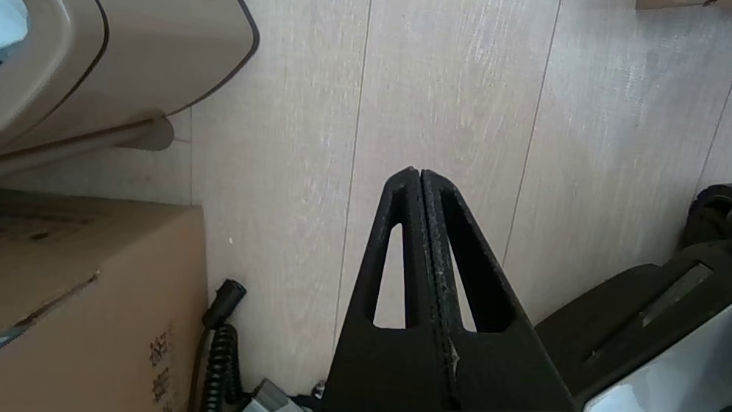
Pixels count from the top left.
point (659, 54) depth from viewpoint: 471 mm
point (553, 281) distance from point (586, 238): 66 mm
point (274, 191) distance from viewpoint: 576 mm
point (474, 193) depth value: 549 mm
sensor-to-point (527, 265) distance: 570 mm
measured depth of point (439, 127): 524 mm
